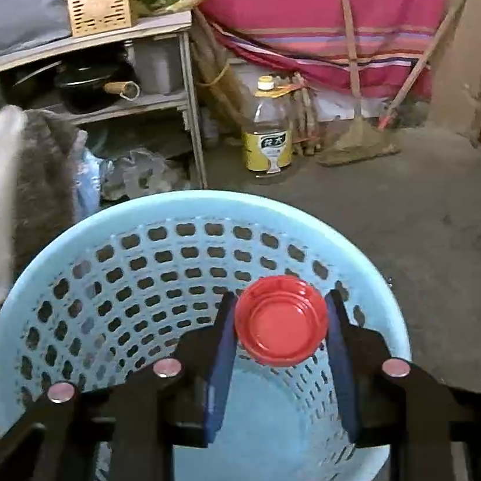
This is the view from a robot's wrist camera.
Does dragging the light blue basket @ (108, 298) rightward take it away from the middle of the image?
Answer:
No
Ranking the objects by how close they appear to the image's bottom edge, closest first, does the red plastic lid rank above the oil bottle @ (266, 135)?
Answer:
Yes
